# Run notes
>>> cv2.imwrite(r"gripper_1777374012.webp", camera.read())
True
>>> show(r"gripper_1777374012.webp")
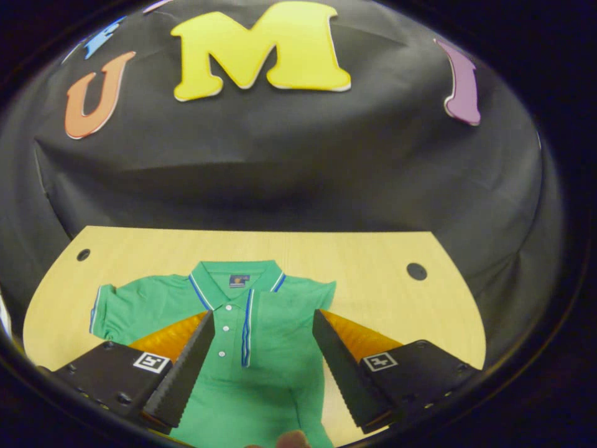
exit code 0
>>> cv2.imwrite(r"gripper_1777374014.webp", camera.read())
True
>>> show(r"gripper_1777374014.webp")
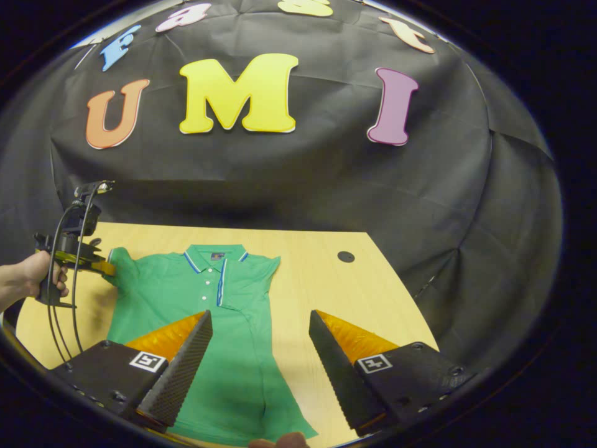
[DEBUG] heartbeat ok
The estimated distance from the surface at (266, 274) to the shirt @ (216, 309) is 16 cm.
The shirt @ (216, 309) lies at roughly 34 cm from the camera.
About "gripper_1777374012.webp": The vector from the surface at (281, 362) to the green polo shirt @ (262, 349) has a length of 3 cm.
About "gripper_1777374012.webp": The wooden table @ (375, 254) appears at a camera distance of 43 cm.
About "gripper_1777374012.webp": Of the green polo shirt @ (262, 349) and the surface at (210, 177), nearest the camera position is the green polo shirt @ (262, 349).
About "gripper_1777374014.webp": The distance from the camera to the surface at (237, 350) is 27 cm.
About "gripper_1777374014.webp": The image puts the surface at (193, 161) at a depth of 52 cm.
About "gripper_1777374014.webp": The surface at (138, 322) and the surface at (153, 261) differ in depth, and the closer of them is the surface at (138, 322).
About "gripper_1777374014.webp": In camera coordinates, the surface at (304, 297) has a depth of 43 cm.
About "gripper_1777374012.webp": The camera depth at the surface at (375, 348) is 8 cm.
